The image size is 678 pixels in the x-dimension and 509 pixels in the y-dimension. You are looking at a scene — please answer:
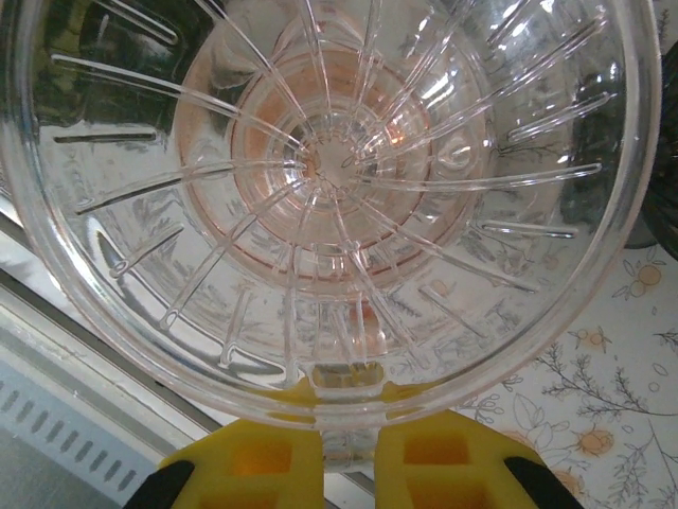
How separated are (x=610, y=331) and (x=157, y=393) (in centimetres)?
27.7

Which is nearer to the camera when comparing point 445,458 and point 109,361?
point 445,458

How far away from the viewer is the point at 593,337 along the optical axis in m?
0.242

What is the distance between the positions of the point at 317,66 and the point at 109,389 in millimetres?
237

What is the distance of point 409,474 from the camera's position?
0.060 metres

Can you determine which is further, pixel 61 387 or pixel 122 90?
pixel 61 387

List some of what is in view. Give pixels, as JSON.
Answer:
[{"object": "clear dripper", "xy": [318, 191]}]

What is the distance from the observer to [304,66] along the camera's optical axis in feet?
0.392

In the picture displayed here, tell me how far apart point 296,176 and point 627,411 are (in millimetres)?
255

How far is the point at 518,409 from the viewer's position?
0.251 m

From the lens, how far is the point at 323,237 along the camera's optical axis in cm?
13.1

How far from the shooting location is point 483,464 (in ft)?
0.199

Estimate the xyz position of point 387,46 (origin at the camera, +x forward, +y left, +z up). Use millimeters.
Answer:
(119, -13, 60)

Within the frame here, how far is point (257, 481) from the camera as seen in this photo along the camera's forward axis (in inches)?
2.34

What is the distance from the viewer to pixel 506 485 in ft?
0.183

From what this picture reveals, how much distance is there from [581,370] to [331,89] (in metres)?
0.226

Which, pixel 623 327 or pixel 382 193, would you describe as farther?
pixel 623 327

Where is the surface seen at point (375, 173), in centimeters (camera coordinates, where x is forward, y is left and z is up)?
(12.5, -1.0, 2.4)
